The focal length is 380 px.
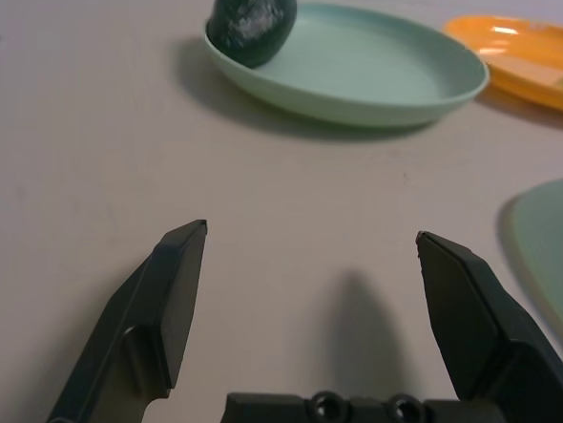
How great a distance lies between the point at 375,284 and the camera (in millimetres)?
137

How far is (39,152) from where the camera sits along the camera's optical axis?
177 millimetres

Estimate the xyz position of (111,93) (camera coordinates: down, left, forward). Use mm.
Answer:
(-68, 99, 219)

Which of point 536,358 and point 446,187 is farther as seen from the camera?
point 446,187

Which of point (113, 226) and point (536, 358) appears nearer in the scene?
point (536, 358)

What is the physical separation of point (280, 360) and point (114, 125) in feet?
0.491

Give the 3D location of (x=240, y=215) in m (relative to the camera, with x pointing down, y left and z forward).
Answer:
(0.002, 0.017, 0.158)

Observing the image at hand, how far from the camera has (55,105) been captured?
0.206 metres

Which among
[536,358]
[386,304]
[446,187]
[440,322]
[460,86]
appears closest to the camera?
[536,358]

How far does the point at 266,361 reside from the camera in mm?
114

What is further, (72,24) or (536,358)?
(72,24)

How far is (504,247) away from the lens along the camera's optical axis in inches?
6.19

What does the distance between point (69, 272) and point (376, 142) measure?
0.159 m

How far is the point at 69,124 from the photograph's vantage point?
0.194m

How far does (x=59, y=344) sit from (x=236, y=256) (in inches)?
2.47

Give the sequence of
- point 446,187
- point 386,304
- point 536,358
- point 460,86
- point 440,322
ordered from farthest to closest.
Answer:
point 460,86 > point 446,187 > point 386,304 > point 440,322 > point 536,358

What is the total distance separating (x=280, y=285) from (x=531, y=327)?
76 mm

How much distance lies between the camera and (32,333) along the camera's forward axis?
0.115m

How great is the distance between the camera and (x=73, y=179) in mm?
166

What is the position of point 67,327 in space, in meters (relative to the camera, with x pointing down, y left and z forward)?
(0.036, 0.068, 0.117)

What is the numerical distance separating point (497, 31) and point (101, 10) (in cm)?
32.8

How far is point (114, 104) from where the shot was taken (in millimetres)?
210

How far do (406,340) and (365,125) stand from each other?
12.3cm
